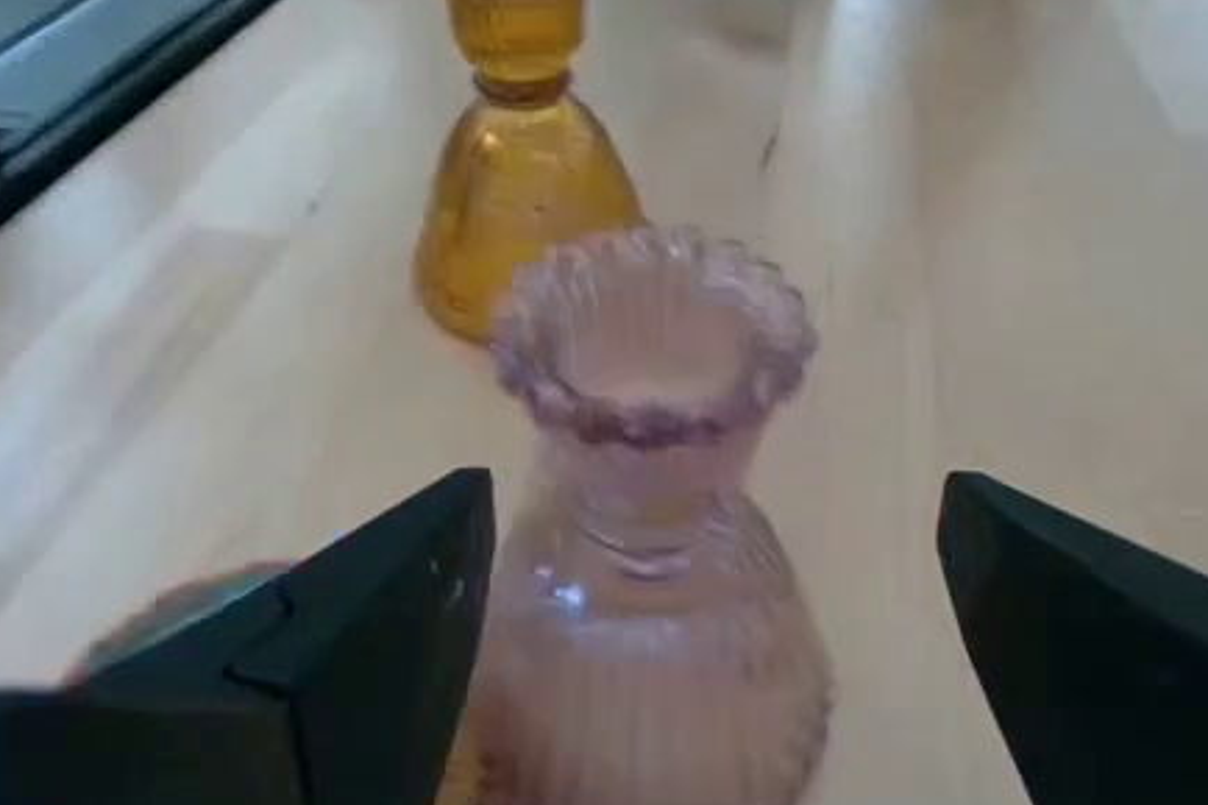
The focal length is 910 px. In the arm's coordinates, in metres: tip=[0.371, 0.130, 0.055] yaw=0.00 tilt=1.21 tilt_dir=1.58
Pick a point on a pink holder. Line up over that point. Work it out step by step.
Pink holder: at (647, 555)
Where the gripper would land: (732, 516)
Gap right in the image: about -0.011 m
Gap up in the image: about 0.004 m
Image right, in the arm's axes = (cos(yaw), sin(yaw)) = (cos(0.00), sin(0.00)) = (1.000, 0.000)
Image up, in the arm's axes = (-sin(yaw), cos(yaw)) = (0.000, 1.000)
Move = gap right * image right + gap up * image up = -0.011 * (1.000, 0.000) + 0.004 * (0.000, 1.000) = (-0.011, 0.004) m
Target = tip + move = (0.371, 0.130) + (-0.011, 0.004) = (0.360, 0.134) m
Length of the move = sqrt((-0.011)^2 + 0.004^2) = 0.012 m
Lined up already (within 0.02 m)? 0.012 < 0.02, so yes
